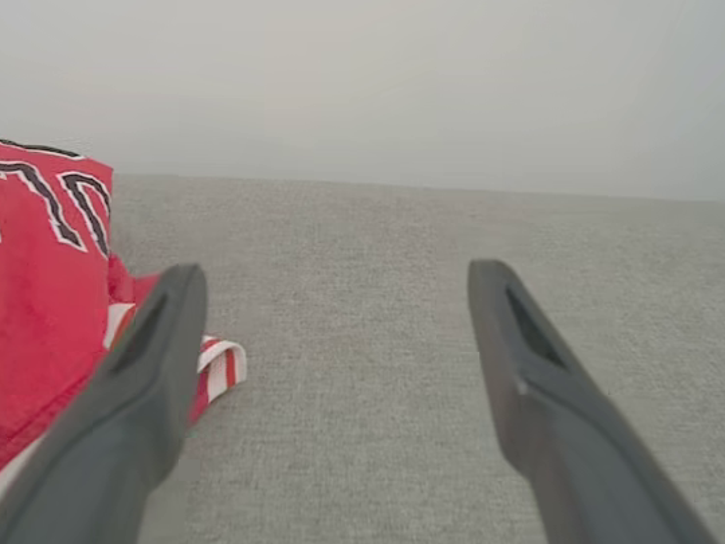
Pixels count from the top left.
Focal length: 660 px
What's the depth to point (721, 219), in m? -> Around 0.426 meters.
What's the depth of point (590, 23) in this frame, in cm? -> Looks like 53.6 centimeters.
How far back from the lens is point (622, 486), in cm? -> Point (622, 486) sits about 7.0 centimeters away.
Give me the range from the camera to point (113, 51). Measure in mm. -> 509 millimeters, roughly.
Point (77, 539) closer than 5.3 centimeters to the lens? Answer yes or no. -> No.
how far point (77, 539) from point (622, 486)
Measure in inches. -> About 2.1 inches, straight-line.
